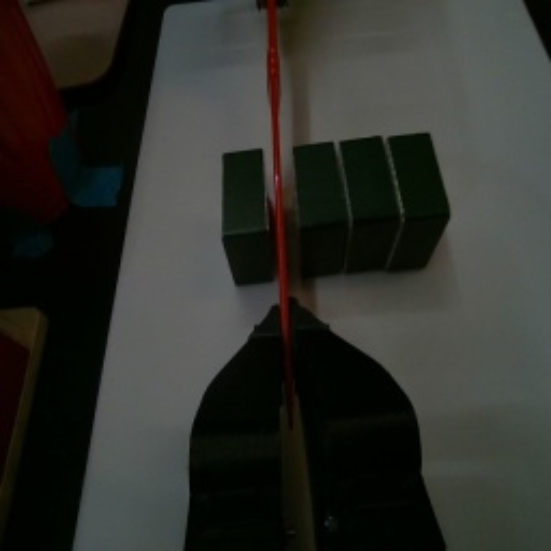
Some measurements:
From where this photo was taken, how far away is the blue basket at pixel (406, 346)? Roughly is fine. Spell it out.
Not in this picture
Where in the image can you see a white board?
(493, 388)
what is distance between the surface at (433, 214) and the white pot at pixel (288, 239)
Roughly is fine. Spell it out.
Not in view
